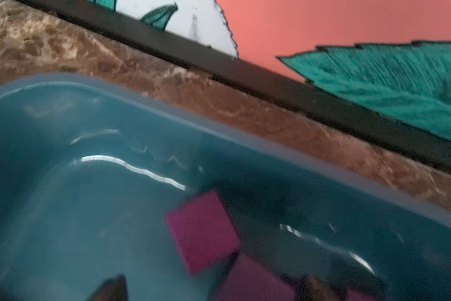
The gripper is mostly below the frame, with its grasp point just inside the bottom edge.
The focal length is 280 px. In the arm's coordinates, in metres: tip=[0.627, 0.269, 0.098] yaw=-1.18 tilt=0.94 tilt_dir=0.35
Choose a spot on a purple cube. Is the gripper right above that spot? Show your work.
Purple cube: pixel (200, 224)
Going straight down, the gripper lands at: (203, 293)
Offset right in the picture ≈ -0.003 m
Offset up in the picture ≈ 0.028 m
Picture right, in the arm's axes = (cos(yaw), sin(yaw)) = (cos(-1.18), sin(-1.18)) = (0.381, -0.925)
Picture up, in the arm's axes = (-sin(yaw), cos(yaw)) = (0.925, 0.381)
Move = offset right * picture right + offset up * picture up = -0.003 * (0.381, -0.925) + 0.028 * (0.925, 0.381) = (0.025, 0.013) m
New position = tip + move = (0.627, 0.269) + (0.025, 0.013) = (0.652, 0.282) m
Distance to move = sqrt(0.025^2 + 0.013^2) = 0.028 m
Lined up (within 0.02 m)? 0.028 >= 0.02, so no
